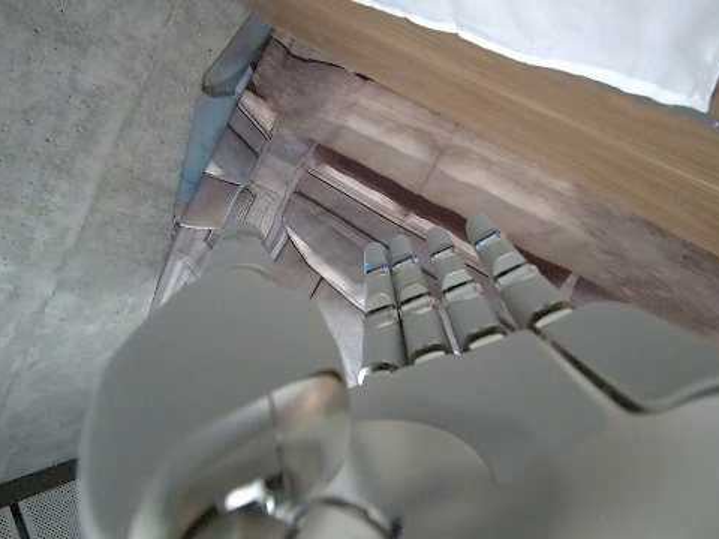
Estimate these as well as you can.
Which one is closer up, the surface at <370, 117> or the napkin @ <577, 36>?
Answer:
The napkin @ <577, 36>
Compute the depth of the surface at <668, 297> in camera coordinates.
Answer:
46.0 centimeters
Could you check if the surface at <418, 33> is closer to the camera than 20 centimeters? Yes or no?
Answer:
No
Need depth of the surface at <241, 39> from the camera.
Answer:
92.0 centimeters
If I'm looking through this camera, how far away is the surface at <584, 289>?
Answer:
49.9 centimeters
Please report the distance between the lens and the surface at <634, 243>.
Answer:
49.3 centimeters
